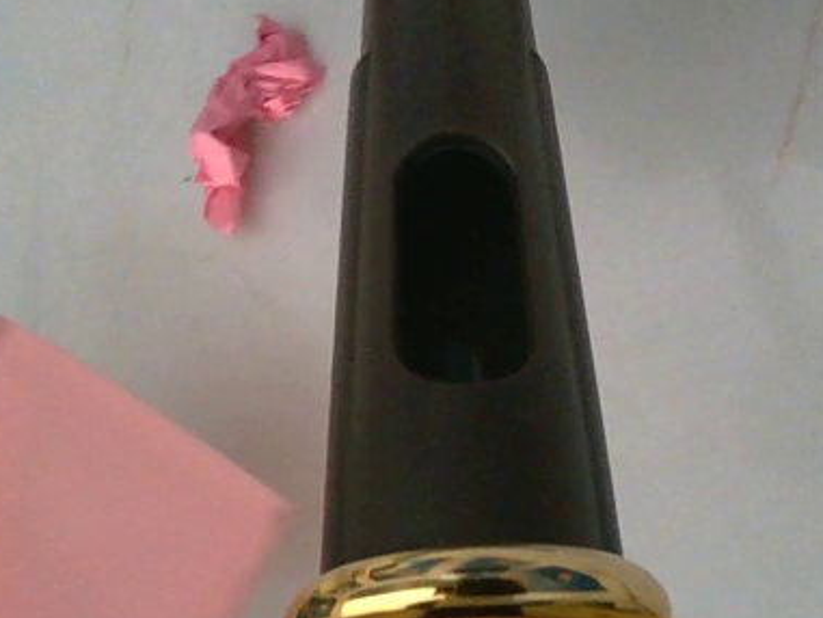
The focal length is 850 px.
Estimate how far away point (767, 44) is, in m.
0.249
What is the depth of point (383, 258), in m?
0.077
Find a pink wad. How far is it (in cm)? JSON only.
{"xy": [262, 87], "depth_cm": 31.0}
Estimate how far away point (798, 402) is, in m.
0.250
